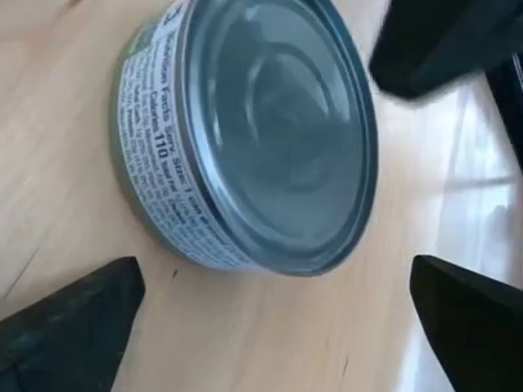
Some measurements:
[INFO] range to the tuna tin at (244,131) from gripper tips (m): 0.040
